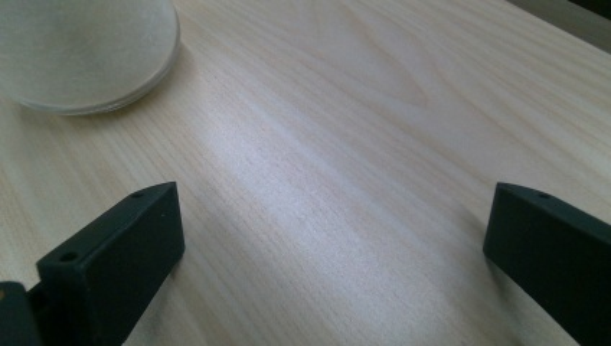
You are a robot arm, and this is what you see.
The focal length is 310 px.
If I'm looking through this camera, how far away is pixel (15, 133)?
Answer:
Close to 15.2 cm.
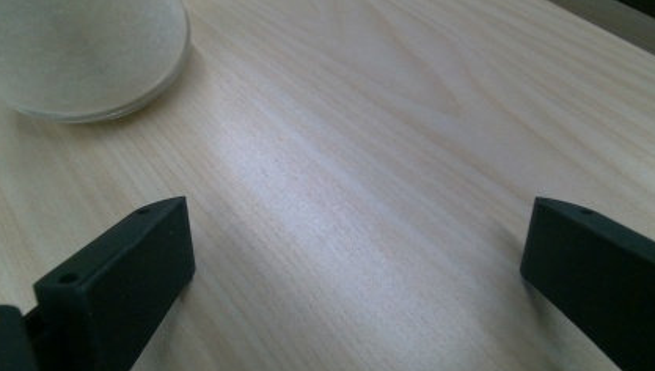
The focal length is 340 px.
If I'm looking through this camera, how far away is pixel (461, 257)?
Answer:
Close to 13.2 cm.
